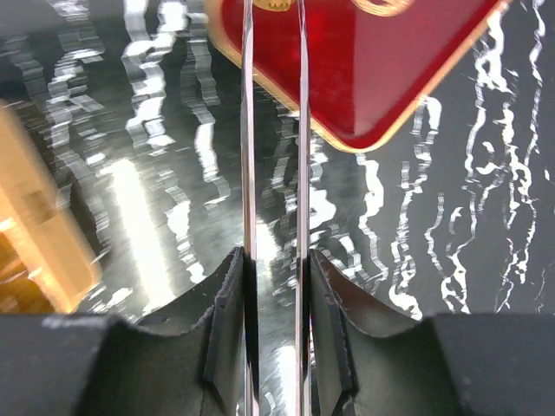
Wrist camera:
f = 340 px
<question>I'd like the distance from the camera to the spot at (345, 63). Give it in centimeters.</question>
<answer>27.4 cm</answer>
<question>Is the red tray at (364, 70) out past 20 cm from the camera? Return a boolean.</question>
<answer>true</answer>
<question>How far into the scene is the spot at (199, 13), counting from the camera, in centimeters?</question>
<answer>25.7 cm</answer>
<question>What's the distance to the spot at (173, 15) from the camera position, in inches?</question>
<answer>10.1 in</answer>
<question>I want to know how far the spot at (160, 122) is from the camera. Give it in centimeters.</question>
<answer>27.9 cm</answer>
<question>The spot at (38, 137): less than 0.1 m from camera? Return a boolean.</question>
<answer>false</answer>
